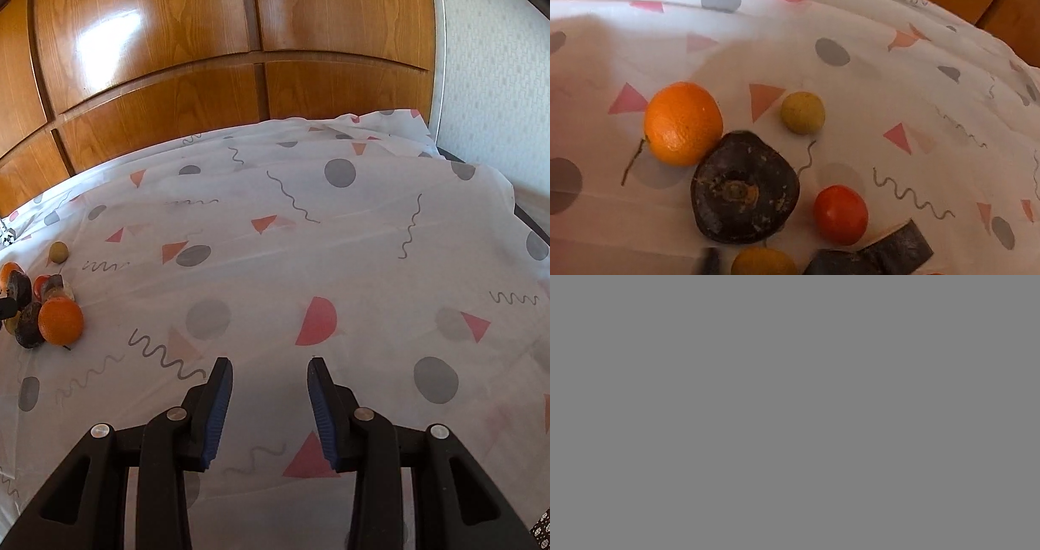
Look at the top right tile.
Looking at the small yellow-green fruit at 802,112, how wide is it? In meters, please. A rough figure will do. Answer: 0.03
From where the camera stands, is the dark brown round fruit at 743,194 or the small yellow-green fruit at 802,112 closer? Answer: dark brown round fruit
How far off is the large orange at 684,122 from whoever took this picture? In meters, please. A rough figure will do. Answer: 0.13
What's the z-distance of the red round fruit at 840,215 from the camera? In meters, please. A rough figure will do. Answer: 0.15
